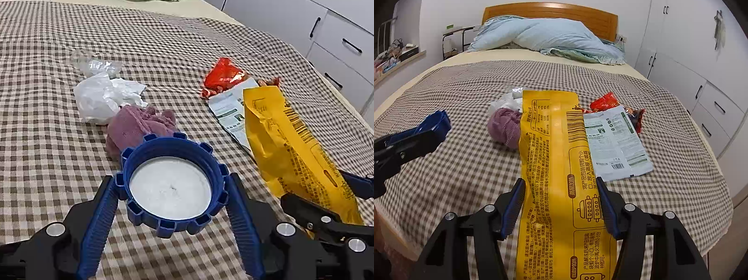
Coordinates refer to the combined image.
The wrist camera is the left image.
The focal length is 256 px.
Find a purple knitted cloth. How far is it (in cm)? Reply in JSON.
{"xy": [138, 124], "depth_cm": 23.4}
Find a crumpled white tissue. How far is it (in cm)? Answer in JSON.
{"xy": [104, 98], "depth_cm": 29.0}
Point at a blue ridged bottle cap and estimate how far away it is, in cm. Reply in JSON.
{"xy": [171, 185], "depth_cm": 11.6}
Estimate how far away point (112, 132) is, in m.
0.246
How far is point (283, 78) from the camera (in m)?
0.623
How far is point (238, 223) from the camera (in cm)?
8.8
